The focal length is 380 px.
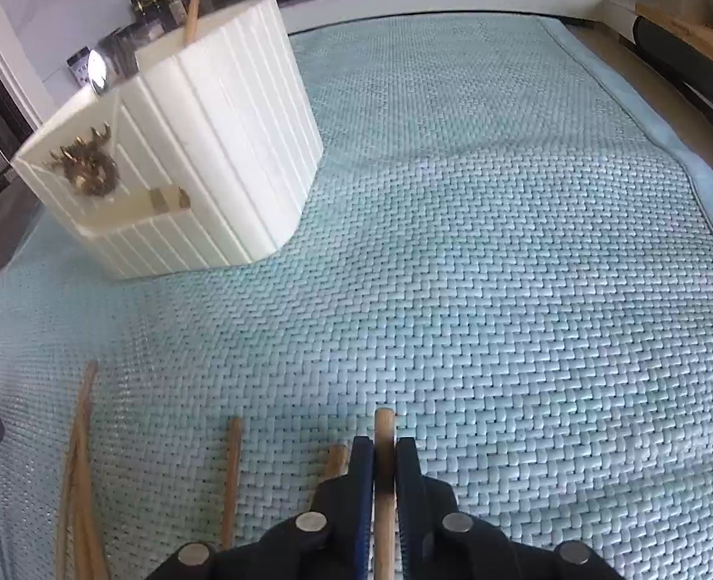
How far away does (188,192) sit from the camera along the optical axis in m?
0.168

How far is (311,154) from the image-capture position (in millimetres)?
240

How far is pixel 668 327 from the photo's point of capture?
0.451ft

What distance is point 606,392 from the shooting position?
130 millimetres

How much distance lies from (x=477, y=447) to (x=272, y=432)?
0.280ft

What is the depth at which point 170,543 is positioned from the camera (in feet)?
0.422

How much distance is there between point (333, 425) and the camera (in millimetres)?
148

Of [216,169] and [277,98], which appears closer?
[216,169]

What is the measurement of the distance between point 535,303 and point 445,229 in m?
0.063

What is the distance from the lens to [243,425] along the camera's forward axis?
6.13 inches

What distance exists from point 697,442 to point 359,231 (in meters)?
0.204

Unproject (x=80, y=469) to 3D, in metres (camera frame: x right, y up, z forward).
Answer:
(-0.164, -0.095, 0.159)

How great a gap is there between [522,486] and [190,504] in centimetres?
14.1

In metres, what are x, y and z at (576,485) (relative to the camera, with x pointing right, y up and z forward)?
(0.084, -0.072, 0.113)

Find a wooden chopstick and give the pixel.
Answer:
(384, 432)

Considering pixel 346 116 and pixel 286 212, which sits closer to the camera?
pixel 286 212

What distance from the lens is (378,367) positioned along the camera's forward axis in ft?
0.521

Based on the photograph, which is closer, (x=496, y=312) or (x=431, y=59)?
(x=496, y=312)
